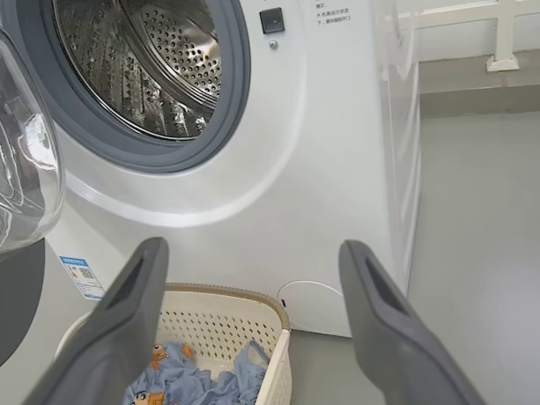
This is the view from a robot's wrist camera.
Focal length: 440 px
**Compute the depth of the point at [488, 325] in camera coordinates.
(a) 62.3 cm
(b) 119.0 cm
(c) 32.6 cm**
(a) 62.3 cm

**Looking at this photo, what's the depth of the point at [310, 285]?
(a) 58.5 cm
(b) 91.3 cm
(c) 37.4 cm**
(a) 58.5 cm

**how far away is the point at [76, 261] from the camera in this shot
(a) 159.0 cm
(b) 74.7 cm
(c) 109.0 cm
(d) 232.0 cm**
(b) 74.7 cm

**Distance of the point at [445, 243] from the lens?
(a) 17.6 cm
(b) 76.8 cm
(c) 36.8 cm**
(b) 76.8 cm

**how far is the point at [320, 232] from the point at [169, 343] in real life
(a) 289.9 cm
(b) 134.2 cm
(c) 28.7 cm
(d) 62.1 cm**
(c) 28.7 cm

